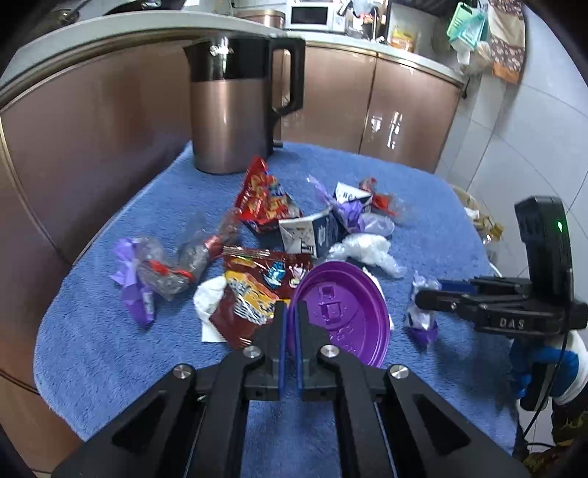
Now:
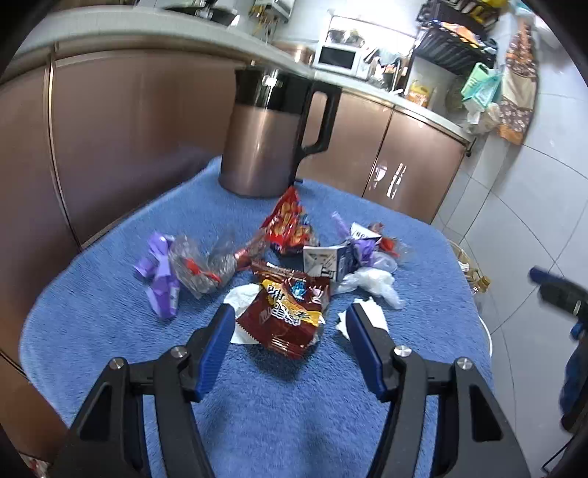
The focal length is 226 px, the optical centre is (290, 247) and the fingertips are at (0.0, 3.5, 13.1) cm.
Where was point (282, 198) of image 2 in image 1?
[249, 171]
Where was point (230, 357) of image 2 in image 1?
[209, 357]
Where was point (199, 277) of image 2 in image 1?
[168, 277]
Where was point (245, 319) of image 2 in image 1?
[217, 317]
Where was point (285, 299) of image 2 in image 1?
[251, 292]
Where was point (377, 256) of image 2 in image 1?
[369, 218]
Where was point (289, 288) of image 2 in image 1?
[264, 273]
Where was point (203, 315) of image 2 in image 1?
[181, 315]
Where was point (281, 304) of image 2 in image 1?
[244, 301]
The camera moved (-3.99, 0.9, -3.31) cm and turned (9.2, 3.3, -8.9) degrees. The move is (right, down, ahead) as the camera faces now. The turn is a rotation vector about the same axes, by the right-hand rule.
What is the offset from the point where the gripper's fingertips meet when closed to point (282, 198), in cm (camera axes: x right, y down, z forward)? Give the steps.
Same point in image 1: (249, 171)
Lens distortion: small
Corrected for the turn = (249, 171) rotated by (-9.2, -3.3, 8.9) degrees = (247, 203)
Parallax in x = 247 - 282 = -35 px
Pixels from centre = 247 - 290 = -43 px
Depth = (focal length * move right - pixels from centre * move ahead) / parallax = (226 * (-3.99) - (-43) * (-3.31)) / (-35) = (-901.74 - 142.33) / (-35) = -1044.07 / (-35) = 29.8 cm
Right of the camera ~ -1.2 cm
Down from the camera ~ -6.6 cm
From the fingertips = (right, down, depth) - fingertips = (-1.2, -6.6, 29.8) - (0.0, 3.5, 13.1) = (-1.2, -10.1, 16.7) cm
Between the fingers? no
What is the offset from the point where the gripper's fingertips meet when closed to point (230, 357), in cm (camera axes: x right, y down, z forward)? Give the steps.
Same point in image 1: (209, 357)
Lens distortion: too large to triangulate
Depth by eye ~ 17.9 cm
Right of the camera ~ -5.4 cm
Down from the camera ~ 9.8 cm
From the fingertips = (right, down, depth) - fingertips = (-5.4, 9.8, 17.9) - (0.0, 3.5, 13.1) = (-5.4, 6.3, 4.8) cm
Between the fingers? no
